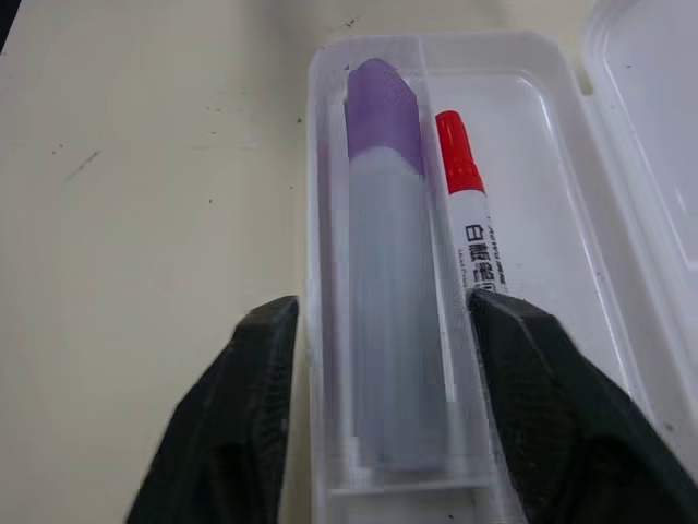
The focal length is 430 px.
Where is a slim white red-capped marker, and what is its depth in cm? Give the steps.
Location: (470, 209)
Edges: (447, 207), (487, 198)
Size in pixels = √((487 − 447)² + (207 − 198)²) = 41 px
True size ≈ 1.2 cm
Distance from the camera = focal length × true size / size in pixels = 430 × 1.2 / 41 = 12.6 cm
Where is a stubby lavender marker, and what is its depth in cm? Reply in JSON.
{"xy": [387, 317], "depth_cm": 10.2}
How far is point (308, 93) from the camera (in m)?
0.157
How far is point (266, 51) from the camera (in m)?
0.170
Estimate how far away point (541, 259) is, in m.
0.131
